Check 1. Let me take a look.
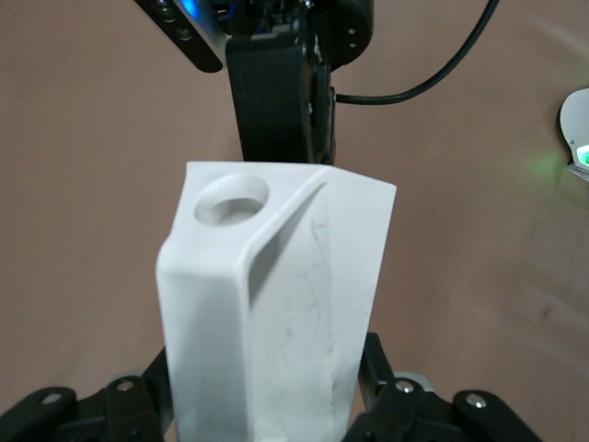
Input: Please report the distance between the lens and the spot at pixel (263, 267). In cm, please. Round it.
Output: Around 12 centimeters.
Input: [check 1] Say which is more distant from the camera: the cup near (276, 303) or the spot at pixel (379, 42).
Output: The spot at pixel (379, 42), I'd say.
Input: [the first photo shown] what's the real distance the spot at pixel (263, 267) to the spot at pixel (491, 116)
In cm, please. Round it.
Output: About 69 centimeters, straight-line.
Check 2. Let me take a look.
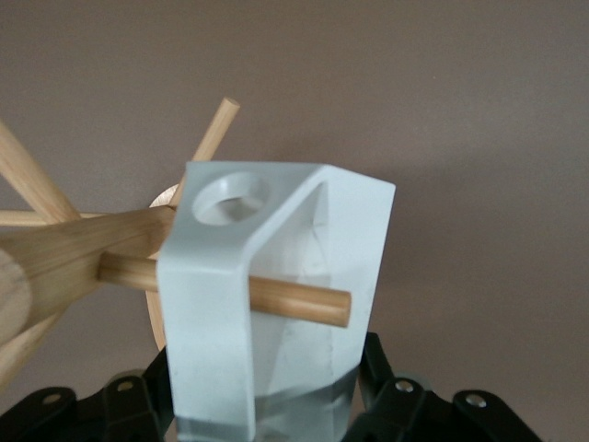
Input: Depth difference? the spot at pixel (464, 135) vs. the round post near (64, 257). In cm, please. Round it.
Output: My estimate is 29 centimeters.
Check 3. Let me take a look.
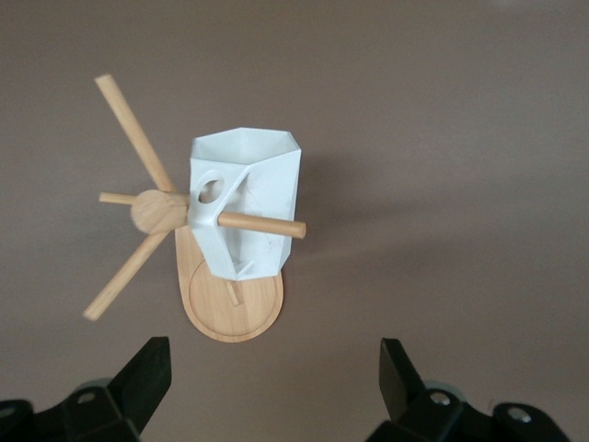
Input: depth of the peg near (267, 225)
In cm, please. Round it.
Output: Its depth is about 21 centimeters.
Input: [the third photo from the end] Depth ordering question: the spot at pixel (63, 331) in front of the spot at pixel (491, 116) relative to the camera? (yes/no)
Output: Yes
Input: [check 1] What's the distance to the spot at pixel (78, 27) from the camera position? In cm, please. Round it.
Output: The camera is 53 centimeters from the spot at pixel (78, 27).
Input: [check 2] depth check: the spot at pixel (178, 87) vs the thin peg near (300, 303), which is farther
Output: That would be the spot at pixel (178, 87).
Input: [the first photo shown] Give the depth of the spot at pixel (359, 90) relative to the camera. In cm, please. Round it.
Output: The camera is 61 centimeters from the spot at pixel (359, 90).
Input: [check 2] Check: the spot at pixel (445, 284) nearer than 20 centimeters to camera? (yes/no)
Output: No
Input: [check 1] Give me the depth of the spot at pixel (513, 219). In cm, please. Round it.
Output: Roughly 64 centimeters.
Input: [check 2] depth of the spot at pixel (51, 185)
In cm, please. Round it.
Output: That's 11 centimeters.
